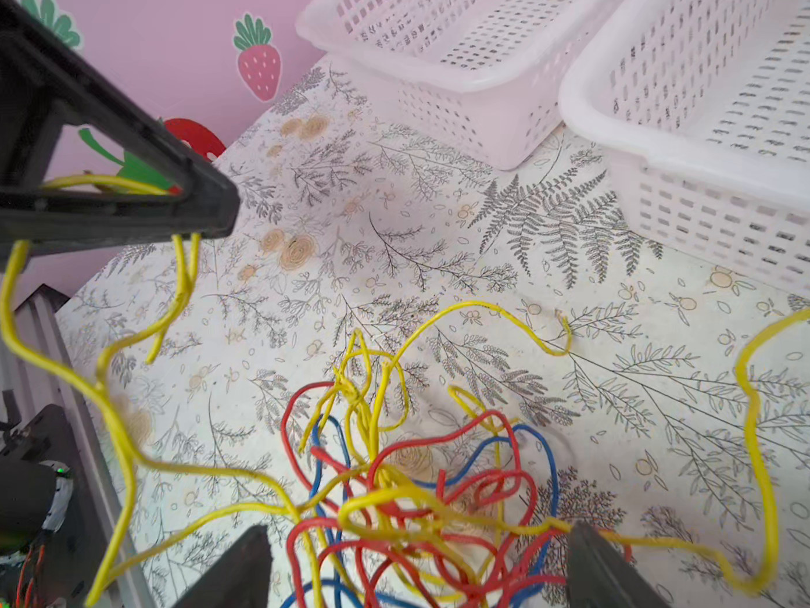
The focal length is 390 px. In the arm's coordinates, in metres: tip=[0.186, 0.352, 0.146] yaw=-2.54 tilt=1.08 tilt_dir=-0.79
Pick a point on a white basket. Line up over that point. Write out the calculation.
White basket: pixel (784, 112)
Spot straight below the gripper: (491, 571)
Error right in the image ≈ 0.224 m
Error up in the image ≈ 0.242 m
Image right, in the arm's axes = (cos(yaw), sin(yaw)) = (cos(-2.54), sin(-2.54)) = (-0.824, -0.566)
Image up, in the arm's axes = (-sin(yaw), cos(yaw)) = (0.566, -0.824)
Move = error right × image right + error up × image up = 0.224 × (-0.824, -0.566) + 0.242 × (0.566, -0.824) = (-0.048, -0.326) m
New position = tip + move = (0.186, 0.352) + (-0.048, -0.326) = (0.138, 0.026) m
Length of the move = √((-0.048)² + (-0.326)²) = 0.330 m
Lined up before moving (within 0.02 m)? 0.330 ≥ 0.02, so no
